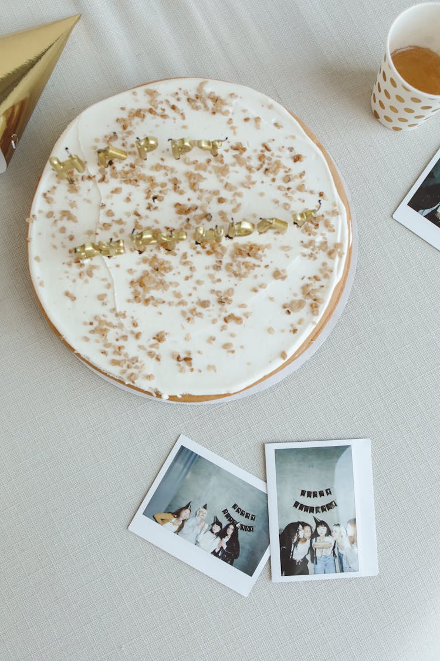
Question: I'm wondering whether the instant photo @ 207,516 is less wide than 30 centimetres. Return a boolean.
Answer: True

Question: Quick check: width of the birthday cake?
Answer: 23.9 centimetres

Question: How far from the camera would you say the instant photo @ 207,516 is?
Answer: 60.0 centimetres

